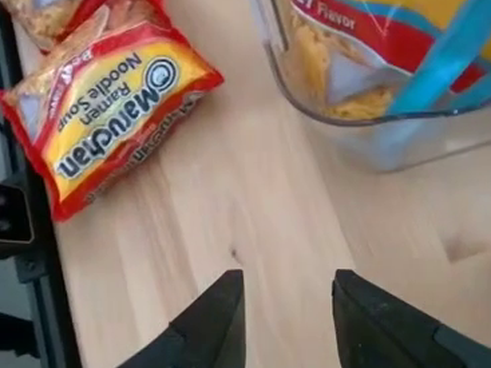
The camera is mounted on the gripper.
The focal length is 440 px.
Q1. How far do you have to raise or lower the gripper, in its own frame, to point straight at the crinkly yellow packet at pixel (122, 80)?
A1. Up 0.042 m

Q2. How far in the gripper's pointing direction does the crinkly yellow packet at pixel (122, 80) lie beyond the fingertips?
A2. 0.184 m

Q3. If the gripper were to line up with the crinkly yellow packet at pixel (122, 80), would it shift left or right?
A3. Left

